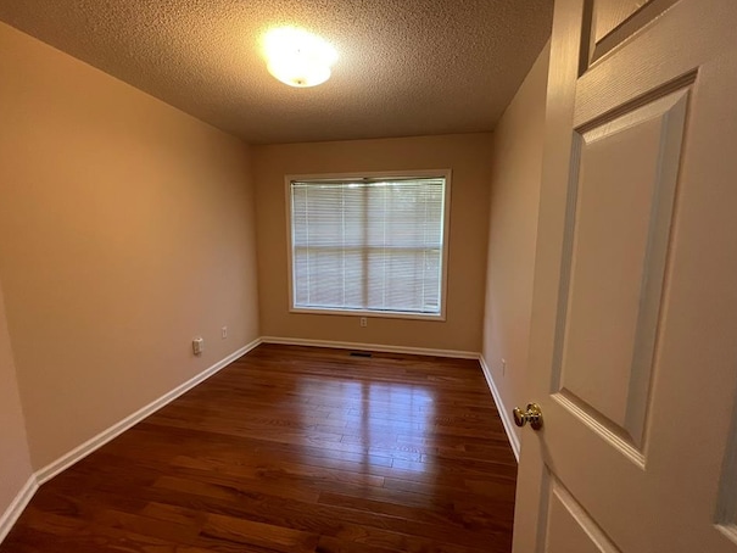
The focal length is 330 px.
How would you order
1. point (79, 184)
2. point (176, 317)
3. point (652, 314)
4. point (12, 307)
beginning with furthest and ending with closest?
1. point (176, 317)
2. point (79, 184)
3. point (12, 307)
4. point (652, 314)

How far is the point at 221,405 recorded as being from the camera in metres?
2.58

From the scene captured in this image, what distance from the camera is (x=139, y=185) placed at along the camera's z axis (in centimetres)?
229

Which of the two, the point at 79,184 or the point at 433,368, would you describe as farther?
the point at 433,368

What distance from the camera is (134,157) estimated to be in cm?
224

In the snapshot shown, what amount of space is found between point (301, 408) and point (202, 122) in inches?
102

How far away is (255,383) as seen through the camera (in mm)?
2952

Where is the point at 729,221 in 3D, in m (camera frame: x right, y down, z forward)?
(0.45, -0.07, 0.41)

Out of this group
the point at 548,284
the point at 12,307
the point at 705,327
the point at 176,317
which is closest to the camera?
the point at 705,327

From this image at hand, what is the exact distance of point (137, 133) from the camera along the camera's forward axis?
7.42 feet

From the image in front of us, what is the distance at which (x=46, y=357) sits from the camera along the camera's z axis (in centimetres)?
174

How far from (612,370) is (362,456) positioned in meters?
1.72

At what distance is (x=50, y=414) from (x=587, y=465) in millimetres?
2481

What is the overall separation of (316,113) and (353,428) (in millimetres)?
2471

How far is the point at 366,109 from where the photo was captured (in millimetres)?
2605

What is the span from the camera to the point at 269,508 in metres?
1.58

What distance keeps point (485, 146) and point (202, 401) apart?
3.45m

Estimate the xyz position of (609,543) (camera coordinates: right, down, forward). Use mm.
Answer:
(449, 499, 601)

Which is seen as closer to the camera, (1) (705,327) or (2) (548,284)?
(1) (705,327)

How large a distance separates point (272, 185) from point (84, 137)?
191cm

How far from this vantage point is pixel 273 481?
5.77ft

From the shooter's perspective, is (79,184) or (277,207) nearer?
(79,184)

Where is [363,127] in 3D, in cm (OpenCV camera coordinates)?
(-5, -139, 305)
